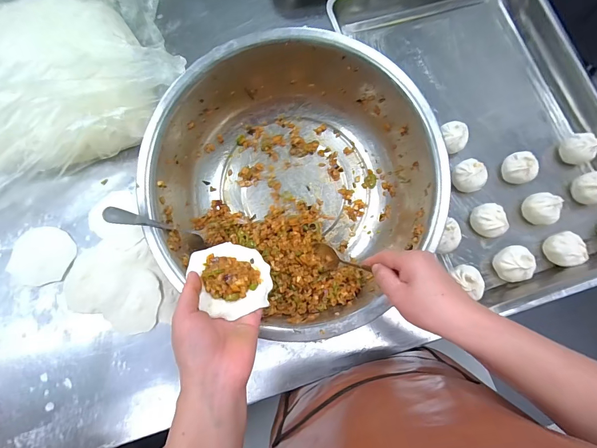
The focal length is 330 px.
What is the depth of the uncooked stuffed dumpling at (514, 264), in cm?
50.3
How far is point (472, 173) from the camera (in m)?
0.515
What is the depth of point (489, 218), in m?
0.506
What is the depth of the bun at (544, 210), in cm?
52.7
